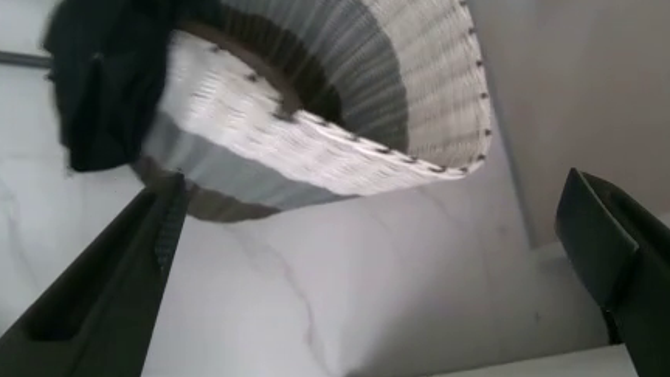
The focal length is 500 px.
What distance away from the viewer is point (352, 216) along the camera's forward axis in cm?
99.9

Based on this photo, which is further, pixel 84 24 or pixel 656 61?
pixel 656 61

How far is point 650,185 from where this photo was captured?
1.008 m

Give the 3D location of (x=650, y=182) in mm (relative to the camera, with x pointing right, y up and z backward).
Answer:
(635, 12, -1008)

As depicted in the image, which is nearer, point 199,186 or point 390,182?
point 390,182

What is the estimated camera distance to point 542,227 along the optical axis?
46.96 inches

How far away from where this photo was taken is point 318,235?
94.9cm

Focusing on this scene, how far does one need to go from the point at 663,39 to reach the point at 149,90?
1011 mm

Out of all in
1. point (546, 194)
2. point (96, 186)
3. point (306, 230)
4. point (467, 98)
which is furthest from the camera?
point (546, 194)

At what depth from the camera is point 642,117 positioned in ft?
3.364

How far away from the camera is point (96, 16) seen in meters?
0.415

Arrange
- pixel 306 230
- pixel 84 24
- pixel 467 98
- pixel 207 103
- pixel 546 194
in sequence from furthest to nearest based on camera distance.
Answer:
pixel 546 194
pixel 306 230
pixel 467 98
pixel 207 103
pixel 84 24

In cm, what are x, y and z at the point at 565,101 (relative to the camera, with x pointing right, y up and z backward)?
(52.9, 19.9, -116.0)

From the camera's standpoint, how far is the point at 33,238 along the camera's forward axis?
725 millimetres

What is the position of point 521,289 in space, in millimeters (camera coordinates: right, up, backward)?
(433, -234, -1164)

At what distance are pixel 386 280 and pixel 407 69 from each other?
0.446 m

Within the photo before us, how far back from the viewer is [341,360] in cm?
90.4

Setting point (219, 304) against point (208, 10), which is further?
point (219, 304)

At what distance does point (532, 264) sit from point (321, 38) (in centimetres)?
75.9

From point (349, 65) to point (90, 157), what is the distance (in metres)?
0.431

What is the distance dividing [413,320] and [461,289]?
14.7 centimetres

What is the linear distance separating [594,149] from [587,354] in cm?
43.5

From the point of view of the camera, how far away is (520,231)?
121.0cm
